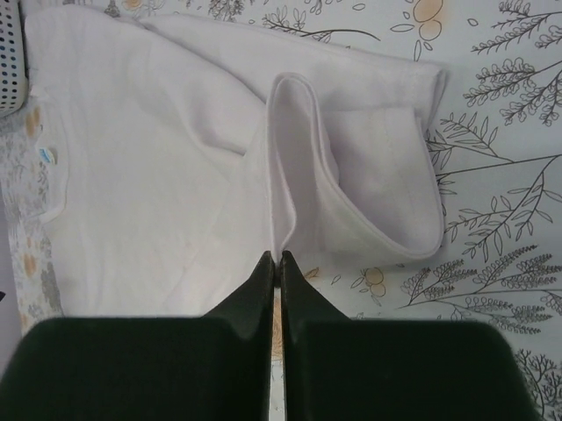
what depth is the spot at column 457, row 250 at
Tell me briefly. I'd estimate 6.1 in.
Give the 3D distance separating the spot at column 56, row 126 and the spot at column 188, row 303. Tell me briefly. Approximately 13.2 in.
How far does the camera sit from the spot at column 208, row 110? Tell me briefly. Roughly 9.1 in.
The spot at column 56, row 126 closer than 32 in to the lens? Yep
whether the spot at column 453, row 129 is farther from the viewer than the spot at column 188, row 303 Nope
